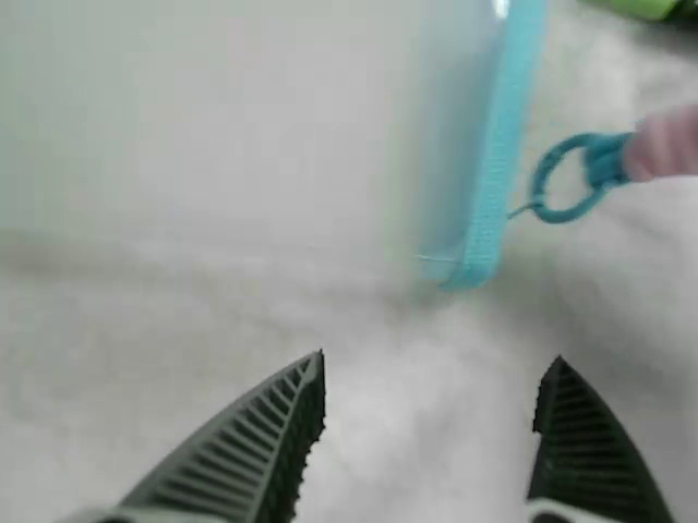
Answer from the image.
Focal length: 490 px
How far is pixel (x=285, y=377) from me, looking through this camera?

Looks like 11.7 cm.

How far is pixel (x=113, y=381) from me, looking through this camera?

Looks like 18.8 cm.

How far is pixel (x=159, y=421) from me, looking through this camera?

Looks like 18.9 cm.

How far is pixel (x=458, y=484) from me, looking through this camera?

Looks like 19.4 cm.

